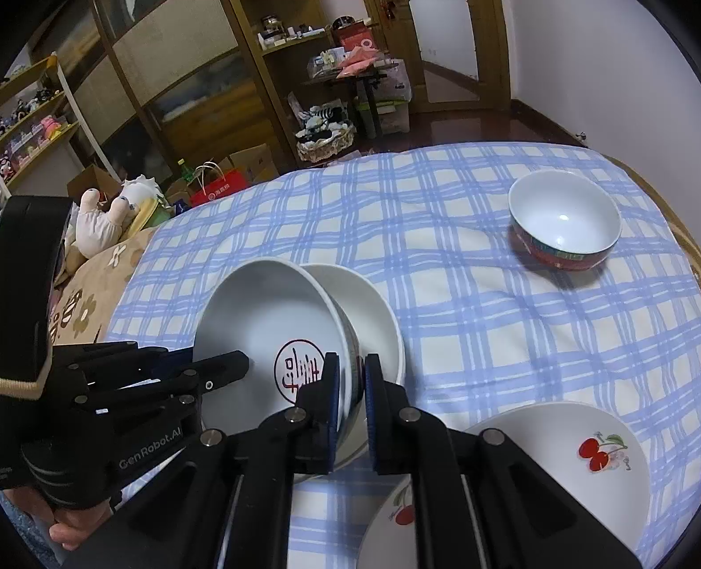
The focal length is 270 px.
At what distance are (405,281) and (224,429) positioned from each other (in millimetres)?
175

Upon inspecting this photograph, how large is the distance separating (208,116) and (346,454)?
1.57m

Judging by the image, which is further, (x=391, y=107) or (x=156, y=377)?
(x=391, y=107)

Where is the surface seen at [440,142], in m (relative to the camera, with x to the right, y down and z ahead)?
(0.495, -0.788, 1.309)

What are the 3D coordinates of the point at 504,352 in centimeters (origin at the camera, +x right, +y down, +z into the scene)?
(10.8, 4.7, 16.6)

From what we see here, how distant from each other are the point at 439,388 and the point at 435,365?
1.7 centimetres

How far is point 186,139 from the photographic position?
1167mm

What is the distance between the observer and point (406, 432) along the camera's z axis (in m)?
0.07

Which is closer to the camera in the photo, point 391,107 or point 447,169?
point 447,169

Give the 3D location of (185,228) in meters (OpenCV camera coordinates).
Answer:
(-0.300, -0.103, 0.425)

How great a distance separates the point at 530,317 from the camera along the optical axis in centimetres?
16.8

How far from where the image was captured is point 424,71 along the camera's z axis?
1409 millimetres

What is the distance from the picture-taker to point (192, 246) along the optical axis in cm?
38.3

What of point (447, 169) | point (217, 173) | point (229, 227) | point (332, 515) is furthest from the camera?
point (217, 173)

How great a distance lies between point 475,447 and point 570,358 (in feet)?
0.46

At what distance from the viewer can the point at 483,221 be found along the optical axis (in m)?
0.25

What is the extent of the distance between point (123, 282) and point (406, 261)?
1.686 feet

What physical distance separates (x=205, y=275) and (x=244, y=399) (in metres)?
0.23

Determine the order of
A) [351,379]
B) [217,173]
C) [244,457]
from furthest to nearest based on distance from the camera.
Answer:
[217,173] → [351,379] → [244,457]

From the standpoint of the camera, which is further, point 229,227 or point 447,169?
point 229,227

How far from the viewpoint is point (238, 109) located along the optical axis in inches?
42.62

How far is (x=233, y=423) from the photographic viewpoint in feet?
0.47

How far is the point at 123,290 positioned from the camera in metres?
0.38
